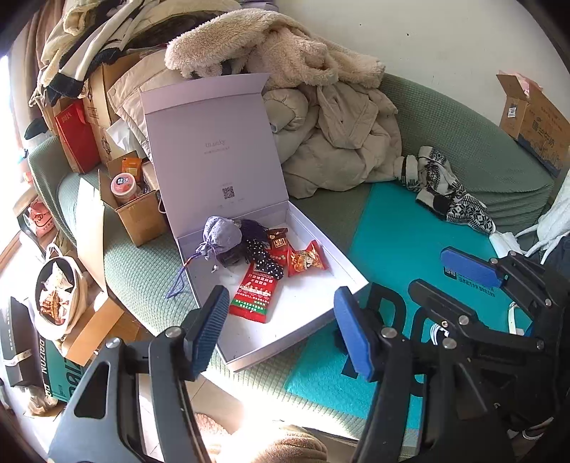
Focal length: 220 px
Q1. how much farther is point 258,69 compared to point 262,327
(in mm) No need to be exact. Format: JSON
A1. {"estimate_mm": 104}

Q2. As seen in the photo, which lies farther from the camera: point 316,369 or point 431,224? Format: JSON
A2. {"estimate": "point 431,224"}

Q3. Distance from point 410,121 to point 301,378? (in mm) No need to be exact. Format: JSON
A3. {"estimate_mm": 740}

